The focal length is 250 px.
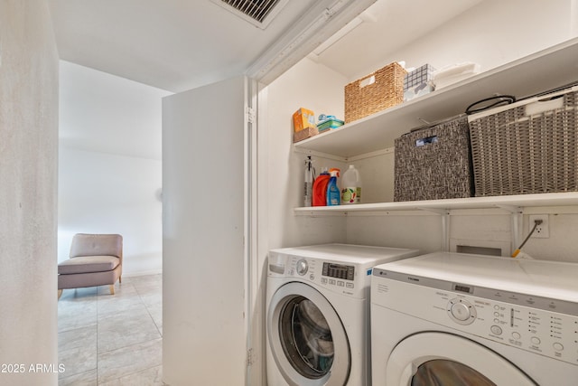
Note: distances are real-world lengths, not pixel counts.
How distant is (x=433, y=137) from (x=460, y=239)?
69 cm

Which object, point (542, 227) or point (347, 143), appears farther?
point (347, 143)

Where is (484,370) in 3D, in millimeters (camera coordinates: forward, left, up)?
(704, -561, -508)

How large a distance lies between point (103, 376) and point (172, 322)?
2.66 ft

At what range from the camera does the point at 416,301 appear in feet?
2.85

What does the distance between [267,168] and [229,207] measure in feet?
1.13

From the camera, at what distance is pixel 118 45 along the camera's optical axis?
1.36m

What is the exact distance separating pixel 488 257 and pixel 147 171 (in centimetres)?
594

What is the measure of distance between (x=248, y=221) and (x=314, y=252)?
0.43 metres

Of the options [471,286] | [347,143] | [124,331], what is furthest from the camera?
[124,331]

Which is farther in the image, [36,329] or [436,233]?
[436,233]

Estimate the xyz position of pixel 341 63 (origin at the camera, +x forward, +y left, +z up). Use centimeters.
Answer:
(199, -43, 104)

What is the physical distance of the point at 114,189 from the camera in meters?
5.04

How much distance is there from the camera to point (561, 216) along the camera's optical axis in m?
1.12

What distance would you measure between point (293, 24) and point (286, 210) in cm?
106

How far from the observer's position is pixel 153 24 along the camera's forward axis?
121 centimetres

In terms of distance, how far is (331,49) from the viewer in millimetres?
1814

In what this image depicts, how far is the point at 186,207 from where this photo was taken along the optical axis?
1664 millimetres

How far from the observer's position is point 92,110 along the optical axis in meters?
2.94

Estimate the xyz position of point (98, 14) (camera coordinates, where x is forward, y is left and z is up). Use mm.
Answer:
(1143, 885, 832)

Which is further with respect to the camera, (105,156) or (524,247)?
(105,156)

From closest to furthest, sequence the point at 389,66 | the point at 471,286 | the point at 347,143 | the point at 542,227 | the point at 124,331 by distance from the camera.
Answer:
the point at 471,286 < the point at 542,227 < the point at 389,66 < the point at 347,143 < the point at 124,331

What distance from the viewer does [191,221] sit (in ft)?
5.40
